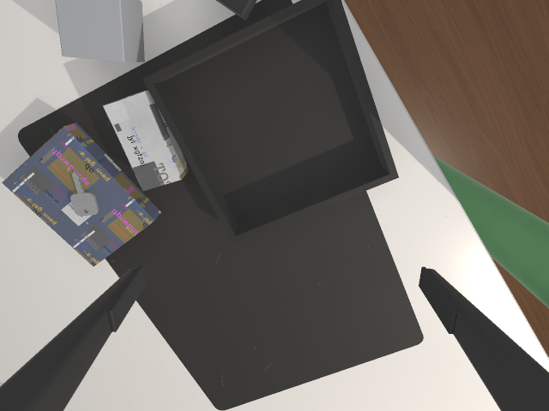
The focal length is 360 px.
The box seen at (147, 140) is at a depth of 311 millimeters.
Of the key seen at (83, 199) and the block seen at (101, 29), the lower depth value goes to the block.
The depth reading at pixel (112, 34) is 267 millimeters.
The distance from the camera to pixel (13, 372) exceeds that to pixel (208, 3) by 154 millimeters.
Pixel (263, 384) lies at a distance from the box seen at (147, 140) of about 338 millimeters.
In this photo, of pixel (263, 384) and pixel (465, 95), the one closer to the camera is pixel (263, 384).
